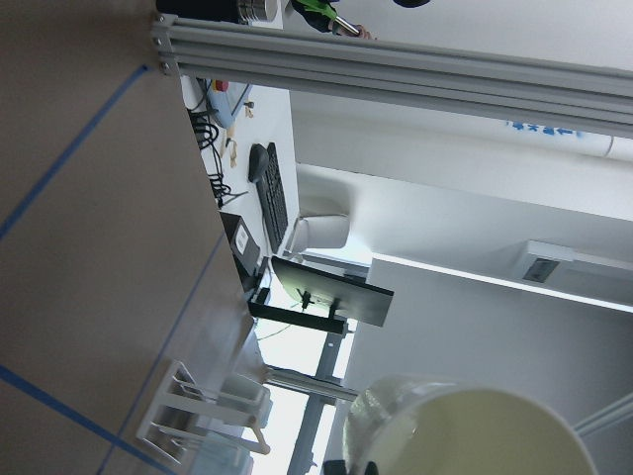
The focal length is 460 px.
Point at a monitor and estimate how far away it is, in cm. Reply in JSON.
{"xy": [363, 302], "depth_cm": 121.0}
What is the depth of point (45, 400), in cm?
48.9
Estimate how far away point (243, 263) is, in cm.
115.7
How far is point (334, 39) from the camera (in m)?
0.493
